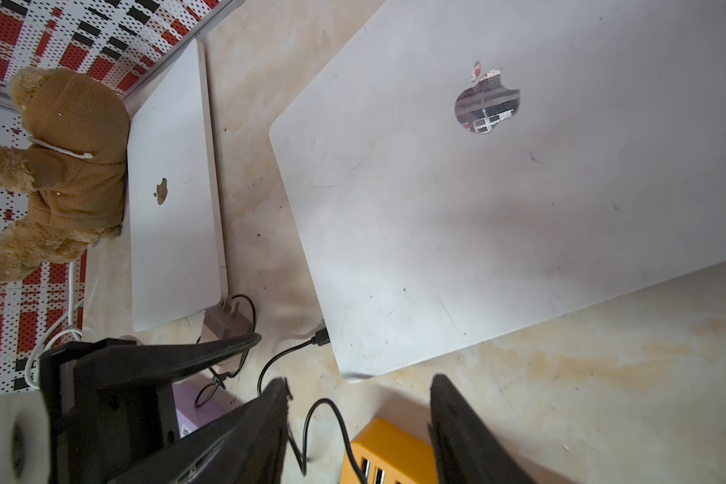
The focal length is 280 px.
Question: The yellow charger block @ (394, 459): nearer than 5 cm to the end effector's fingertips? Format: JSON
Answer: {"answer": false}

